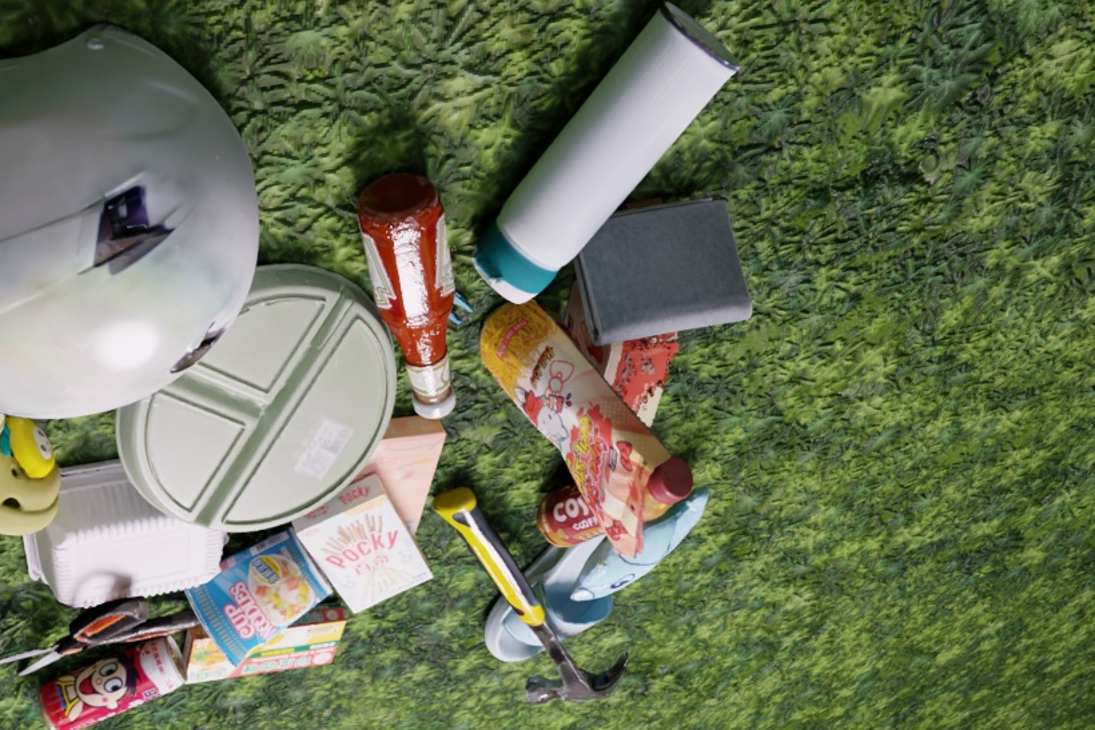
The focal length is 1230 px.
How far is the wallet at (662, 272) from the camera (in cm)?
94.1
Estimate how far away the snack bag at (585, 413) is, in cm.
95.4
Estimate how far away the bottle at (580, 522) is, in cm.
113.1
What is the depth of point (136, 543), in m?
0.978
